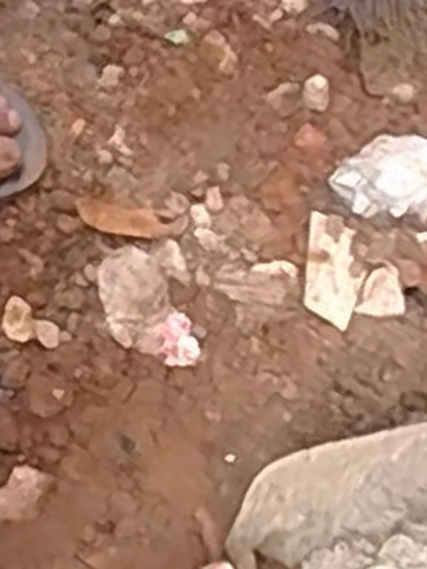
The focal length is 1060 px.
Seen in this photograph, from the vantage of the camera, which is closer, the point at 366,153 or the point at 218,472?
the point at 218,472

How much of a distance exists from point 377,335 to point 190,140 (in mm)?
196

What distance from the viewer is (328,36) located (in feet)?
2.725

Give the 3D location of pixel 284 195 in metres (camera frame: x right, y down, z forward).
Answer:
(0.053, -0.066, 0.796)

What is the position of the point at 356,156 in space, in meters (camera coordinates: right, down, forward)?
(0.107, -0.097, 0.811)

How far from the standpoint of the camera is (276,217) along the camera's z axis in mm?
791

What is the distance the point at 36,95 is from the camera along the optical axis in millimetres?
773

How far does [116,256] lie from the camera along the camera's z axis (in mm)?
741

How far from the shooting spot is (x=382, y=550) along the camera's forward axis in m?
0.664

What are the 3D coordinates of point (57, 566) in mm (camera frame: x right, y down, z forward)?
(-101, 181, 682)

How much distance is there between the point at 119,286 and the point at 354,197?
199 millimetres

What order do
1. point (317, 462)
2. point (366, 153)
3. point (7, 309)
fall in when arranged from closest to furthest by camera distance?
point (317, 462) < point (7, 309) < point (366, 153)

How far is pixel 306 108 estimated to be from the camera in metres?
0.817

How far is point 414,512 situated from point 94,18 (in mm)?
425

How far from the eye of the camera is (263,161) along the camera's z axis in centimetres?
80.1

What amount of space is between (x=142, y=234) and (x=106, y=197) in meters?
0.040

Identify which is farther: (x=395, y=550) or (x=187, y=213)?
(x=187, y=213)

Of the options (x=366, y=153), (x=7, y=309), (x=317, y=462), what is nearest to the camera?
(x=317, y=462)

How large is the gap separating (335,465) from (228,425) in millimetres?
99

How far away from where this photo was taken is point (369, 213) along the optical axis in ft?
2.634

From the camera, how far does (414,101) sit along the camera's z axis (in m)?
0.832

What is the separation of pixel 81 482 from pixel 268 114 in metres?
0.309
